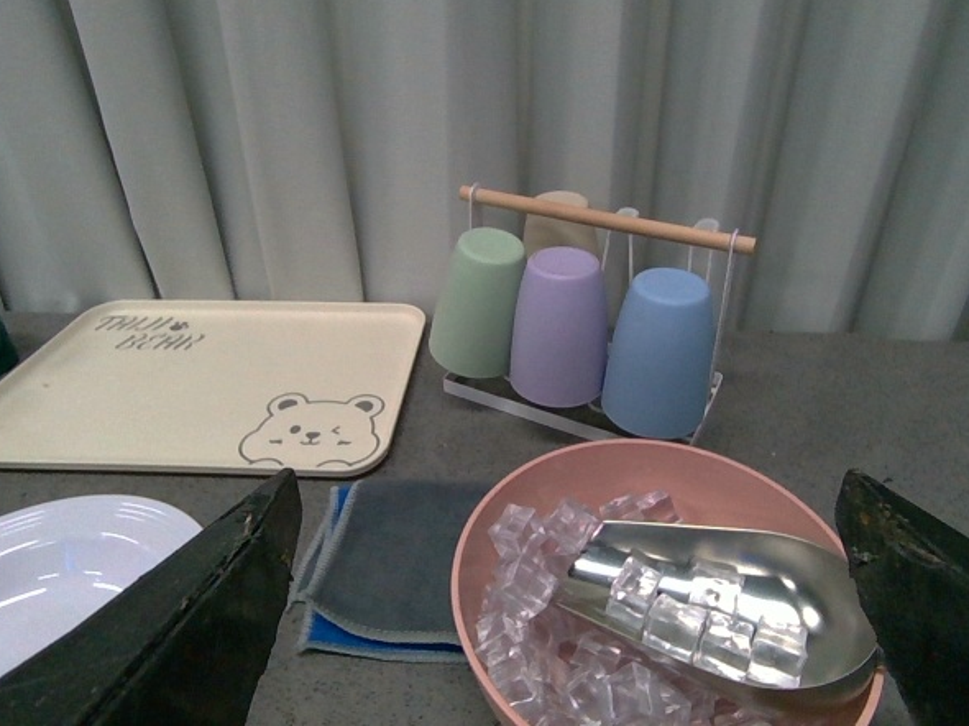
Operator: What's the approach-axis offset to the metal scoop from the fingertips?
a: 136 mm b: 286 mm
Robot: a: 136 mm
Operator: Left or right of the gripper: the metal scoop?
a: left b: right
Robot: b: right
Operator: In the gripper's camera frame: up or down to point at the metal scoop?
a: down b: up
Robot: a: down
